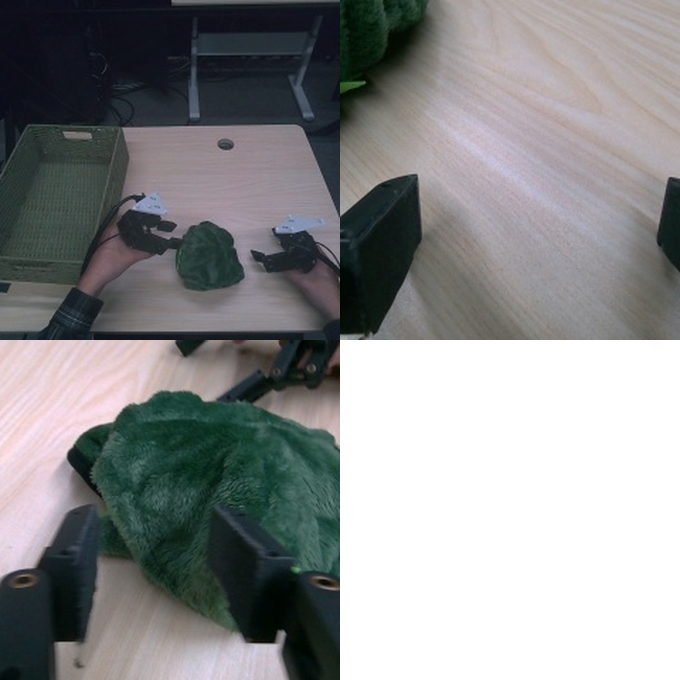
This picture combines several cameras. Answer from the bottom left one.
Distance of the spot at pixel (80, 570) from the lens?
7.2 cm

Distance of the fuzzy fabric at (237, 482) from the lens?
13.8 cm

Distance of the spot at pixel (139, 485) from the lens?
15.4 cm

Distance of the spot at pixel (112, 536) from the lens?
17.9 cm

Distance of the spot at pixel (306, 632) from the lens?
6.7 cm

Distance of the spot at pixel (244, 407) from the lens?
17.4 cm

